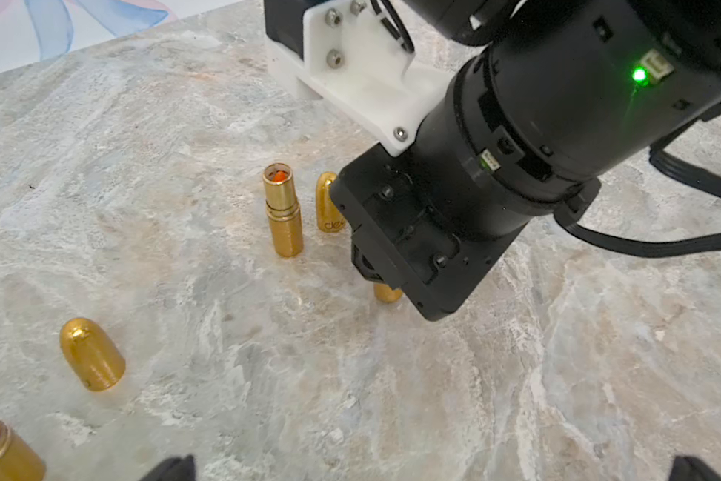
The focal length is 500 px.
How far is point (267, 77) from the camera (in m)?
0.449
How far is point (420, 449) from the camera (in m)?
0.245
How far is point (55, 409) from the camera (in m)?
0.241
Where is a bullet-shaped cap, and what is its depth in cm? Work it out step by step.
Pixel: (90, 350)
Edges: (68, 322), (114, 384)
Span in pixels = sqrt((114 - 68)^2 + (384 - 322)^2) = 77 px
Actual span: about 3.9 cm
Depth = focal length * actual span / span in pixels = 500 * 3.9 / 77 = 25.3 cm
